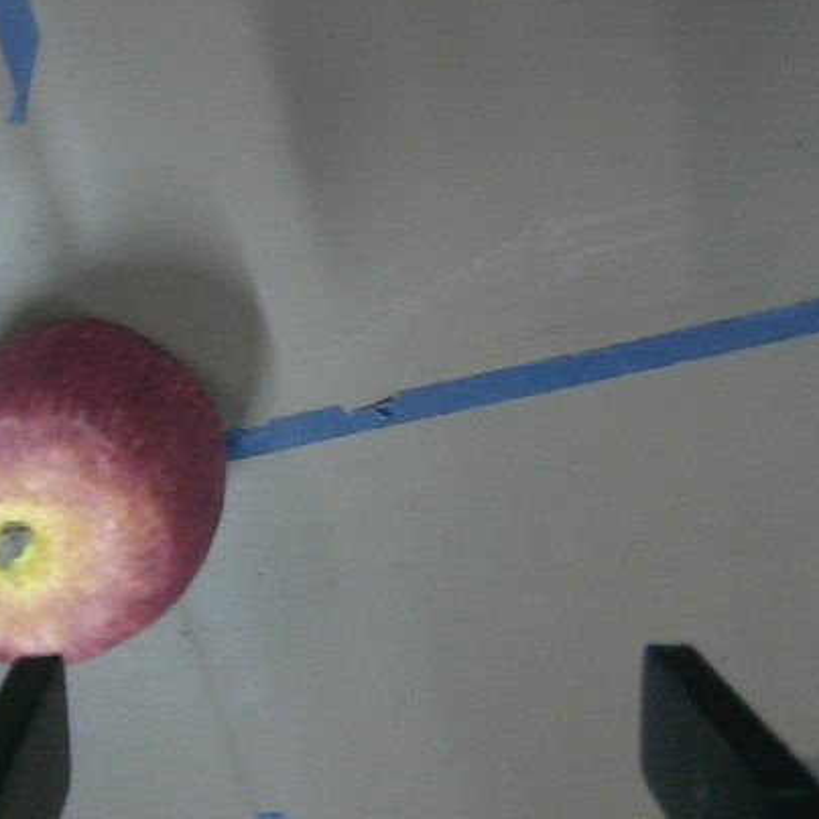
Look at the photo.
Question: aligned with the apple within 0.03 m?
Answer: No

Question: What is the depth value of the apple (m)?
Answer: 0.203

